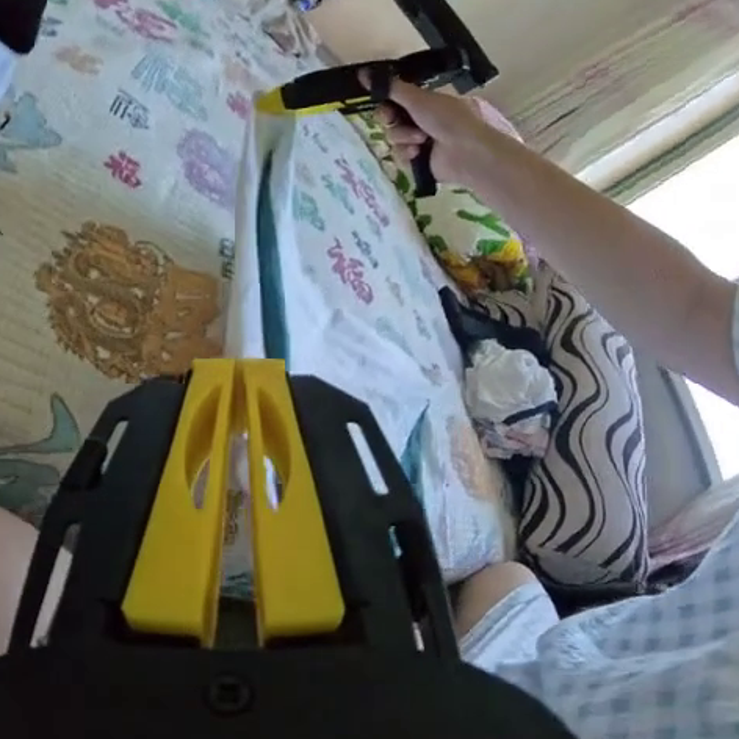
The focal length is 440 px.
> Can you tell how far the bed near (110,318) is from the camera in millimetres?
281
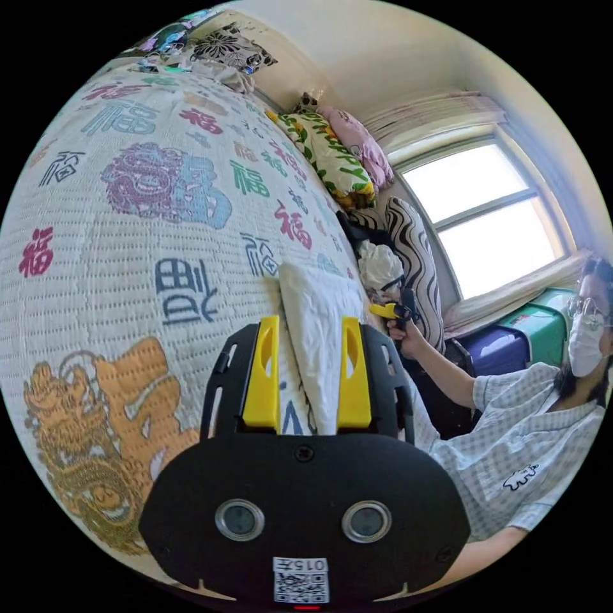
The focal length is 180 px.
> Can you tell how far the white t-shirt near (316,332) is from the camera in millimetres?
257
